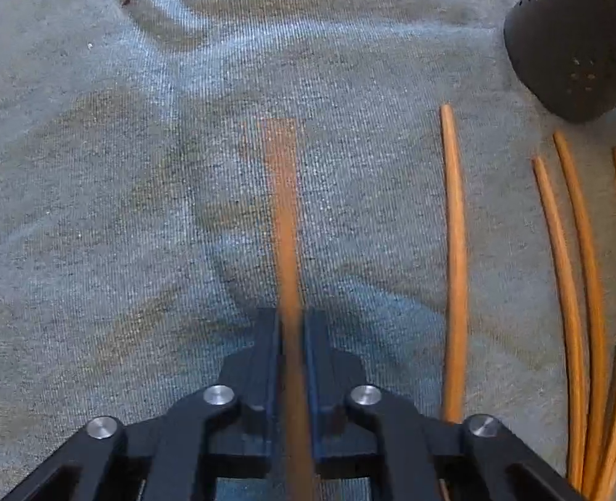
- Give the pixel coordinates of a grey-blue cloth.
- (172, 58)
